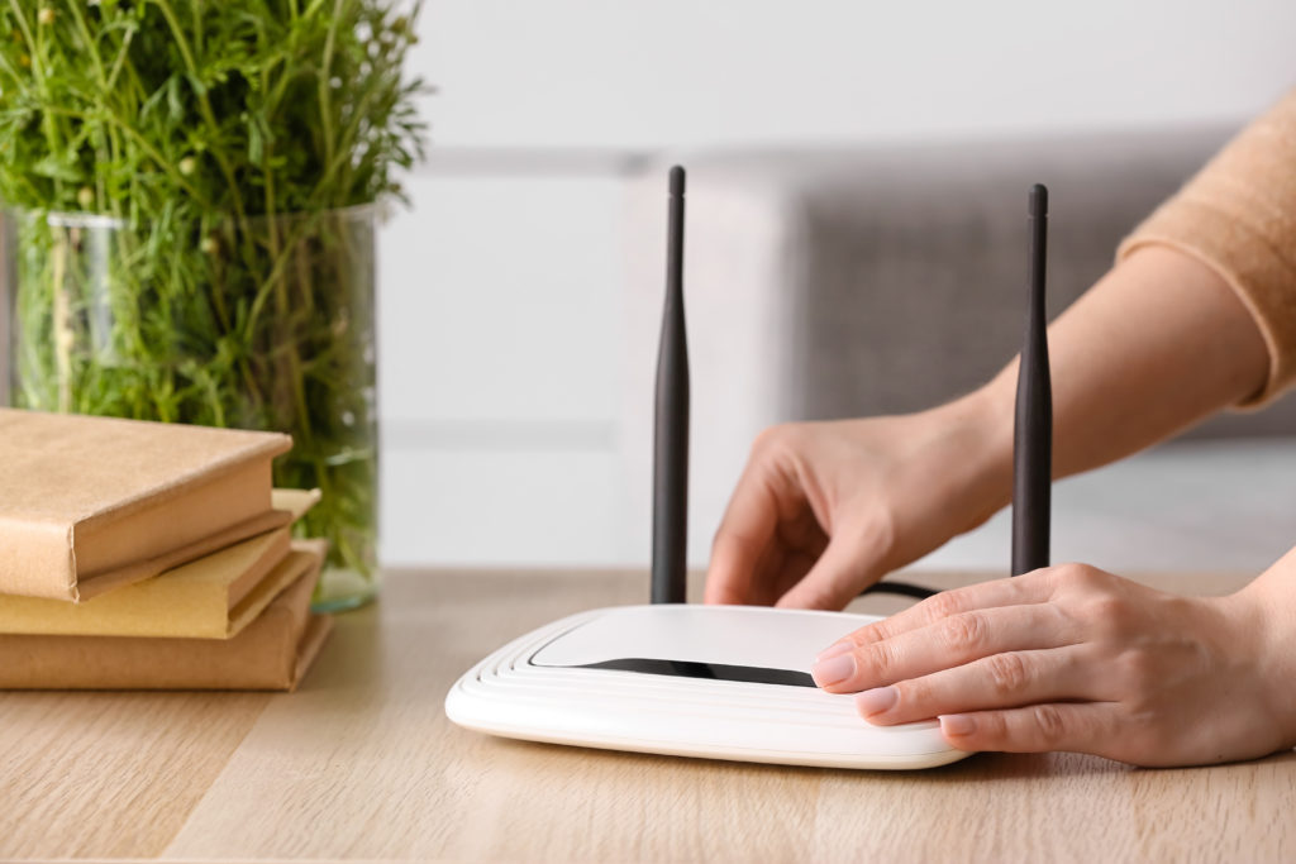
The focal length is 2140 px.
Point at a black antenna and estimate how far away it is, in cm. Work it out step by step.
Location: (671, 418)
Opposite edges: (667, 600), (680, 168)
Span in pixels = √((680 - 667)² + (600 - 168)²) = 432 px
Real span ≈ 16.4 cm
Depth = focal length · real span / span in pixels = 2140 · 16.4 / 432 = 81.2 cm
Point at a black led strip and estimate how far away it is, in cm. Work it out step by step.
Location: (700, 669)
Opposite edges: (532, 664), (814, 683)
Span in pixels = √((814 - 532)² + (683 - 664)²) = 283 px
Real span ≈ 9.4 cm
Depth = focal length · real span / span in pixels = 2140 · 9.4 / 283 = 71.1 cm
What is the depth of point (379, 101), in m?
0.907
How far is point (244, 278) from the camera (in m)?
0.869
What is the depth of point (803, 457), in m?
0.869
